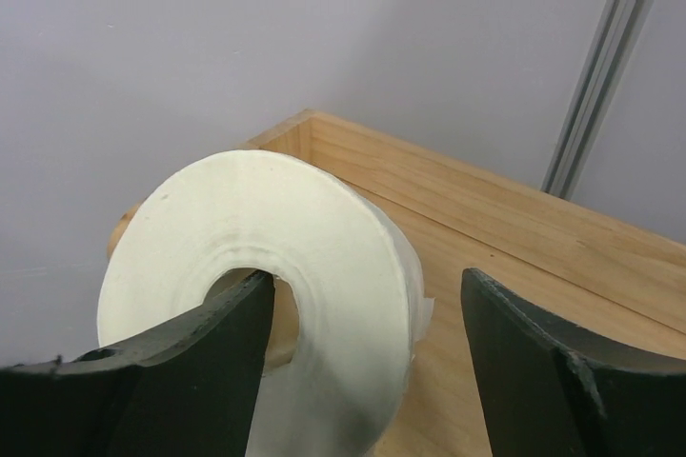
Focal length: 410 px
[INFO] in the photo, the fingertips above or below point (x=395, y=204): Below
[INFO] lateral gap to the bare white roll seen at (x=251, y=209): Left 4 centimetres
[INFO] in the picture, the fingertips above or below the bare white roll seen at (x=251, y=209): Below
